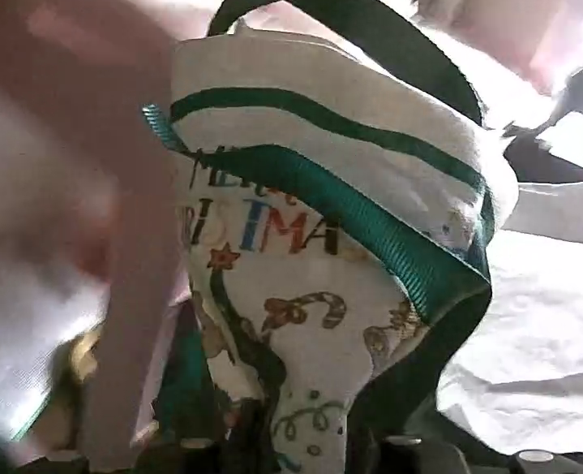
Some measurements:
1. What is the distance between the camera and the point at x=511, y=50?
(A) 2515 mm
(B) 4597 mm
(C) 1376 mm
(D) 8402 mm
(C) 1376 mm
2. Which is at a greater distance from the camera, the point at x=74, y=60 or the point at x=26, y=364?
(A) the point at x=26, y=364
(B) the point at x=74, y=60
(A) the point at x=26, y=364
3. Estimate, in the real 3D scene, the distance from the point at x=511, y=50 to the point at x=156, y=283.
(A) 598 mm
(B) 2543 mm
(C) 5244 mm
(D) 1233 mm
(D) 1233 mm
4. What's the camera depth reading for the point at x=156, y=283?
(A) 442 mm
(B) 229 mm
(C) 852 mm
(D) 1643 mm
(A) 442 mm
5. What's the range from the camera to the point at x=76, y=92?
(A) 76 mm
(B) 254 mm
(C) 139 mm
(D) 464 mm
(D) 464 mm
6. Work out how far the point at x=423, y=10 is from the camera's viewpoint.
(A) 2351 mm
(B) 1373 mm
(B) 1373 mm
